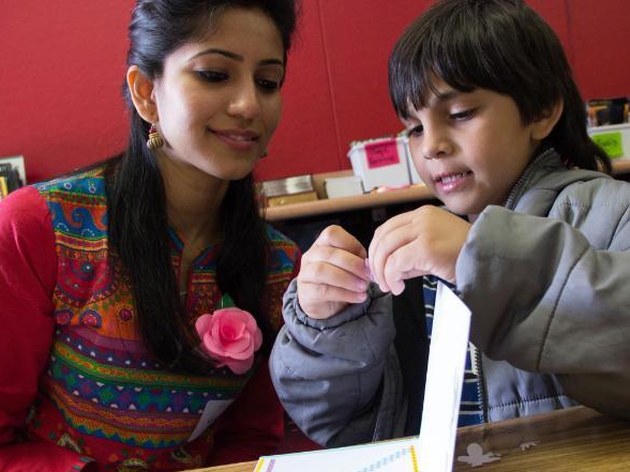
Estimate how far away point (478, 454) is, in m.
0.54
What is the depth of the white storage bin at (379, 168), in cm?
235.4
